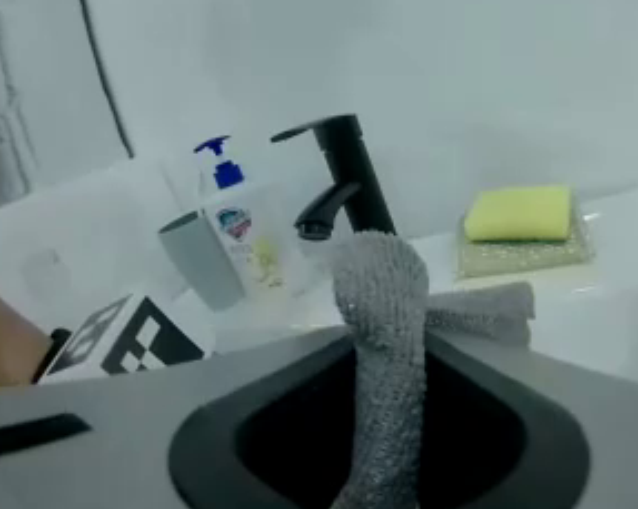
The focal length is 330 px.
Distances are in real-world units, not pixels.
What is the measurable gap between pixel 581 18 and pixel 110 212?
708 millimetres

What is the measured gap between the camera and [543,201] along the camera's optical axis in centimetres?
25.8

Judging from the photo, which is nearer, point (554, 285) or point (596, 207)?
point (554, 285)

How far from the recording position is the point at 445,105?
31.6 cm

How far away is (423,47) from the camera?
295 millimetres

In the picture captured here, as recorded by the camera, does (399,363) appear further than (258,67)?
No

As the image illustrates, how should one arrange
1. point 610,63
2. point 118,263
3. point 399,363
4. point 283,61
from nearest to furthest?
point 399,363, point 610,63, point 283,61, point 118,263

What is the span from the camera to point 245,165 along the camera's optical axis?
49.0cm

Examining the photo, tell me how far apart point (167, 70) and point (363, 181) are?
1.329ft

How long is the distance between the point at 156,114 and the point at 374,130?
398 millimetres

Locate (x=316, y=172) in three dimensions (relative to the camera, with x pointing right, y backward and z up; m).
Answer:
(-0.005, -0.437, 0.106)

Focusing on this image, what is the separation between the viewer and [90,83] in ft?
1.786

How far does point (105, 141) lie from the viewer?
578 millimetres

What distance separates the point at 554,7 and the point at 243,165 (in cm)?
45.1

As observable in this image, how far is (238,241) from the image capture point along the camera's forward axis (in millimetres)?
394

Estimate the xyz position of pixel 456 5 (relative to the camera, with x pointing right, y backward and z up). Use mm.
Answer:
(134, -255, 248)

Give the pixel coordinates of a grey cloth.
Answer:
[381, 287]

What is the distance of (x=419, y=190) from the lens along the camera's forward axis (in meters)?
0.382
